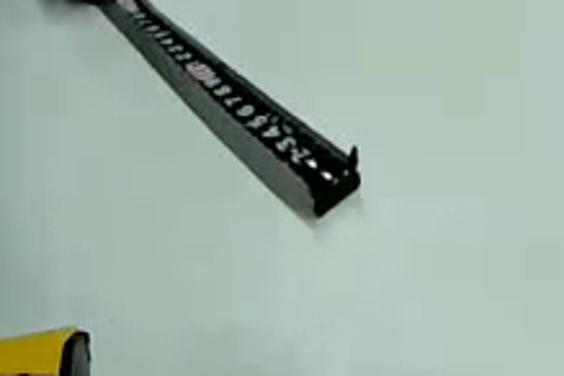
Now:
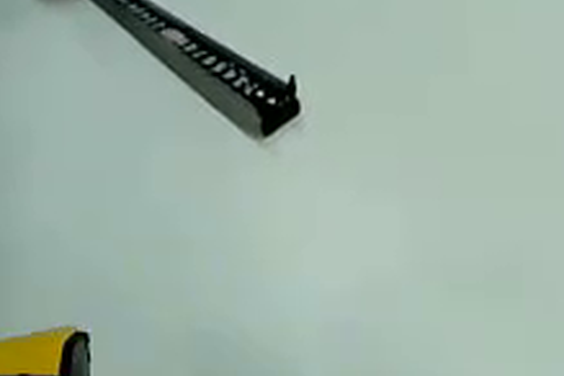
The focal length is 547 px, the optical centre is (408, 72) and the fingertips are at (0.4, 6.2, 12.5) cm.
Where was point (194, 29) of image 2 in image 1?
[216, 56]
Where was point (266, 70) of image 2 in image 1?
[286, 109]
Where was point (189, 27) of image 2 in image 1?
[211, 53]
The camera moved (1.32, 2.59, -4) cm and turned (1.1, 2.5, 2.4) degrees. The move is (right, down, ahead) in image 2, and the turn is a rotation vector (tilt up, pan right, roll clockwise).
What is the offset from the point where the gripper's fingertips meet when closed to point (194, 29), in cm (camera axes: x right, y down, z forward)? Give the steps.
In image 1: (216, 56)
Lens distortion: significant, but it mostly cancels in the depth
Without the rotation = (216, 56) rotated by (-1.1, -2.5, -2.4) degrees = (189, 75)
Parallax in y = 75 - 29 = 46 px
Pixels from centre = 75 - 72 = 3 px
Depth = (focal length · move down - pixels from centre · move ahead) / parallax = (547 · 2.59 - 3 · (-4)) / 46 = (1416.73 - (-12)) / 46 = 1428.73 / 46 = 31.1 cm
Right of the camera ≈ -12.9 cm
Down from the camera ≈ -2.6 cm
Offset = (right, down, depth) - fingertips = (-12.9, -2.6, 31.1) - (0.4, 6.2, 12.5) = (-13.3, -8.8, 18.6) cm
If I closed now, would that point be between the fingertips? no
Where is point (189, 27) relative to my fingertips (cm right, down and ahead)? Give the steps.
In image 1: (211, 53)
Lens distortion: significant, but it mostly cancels in the depth
Without the rotation = (211, 53) rotated by (-1.1, -2.5, -2.4) degrees = (183, 72)
Parallax in y = 72 - 27 = 45 px
Pixels from centre = 72 - 72 = 0 px
Depth = (focal length · move down - pixels from centre · move ahead) / parallax = (547 · 2.59 - 0 · (-4)) / 45 = (1416.73 - 0) / 45 = 1416.73 / 45 = 31.5 cm
Right of the camera ≈ -13.4 cm
Down from the camera ≈ -2.8 cm
Offset = (right, down, depth) - fingertips = (-13.4, -2.8, 31.5) - (0.4, 6.2, 12.5) = (-13.8, -9.0, 19.0) cm
If I closed now, would that point be between the fingertips? no
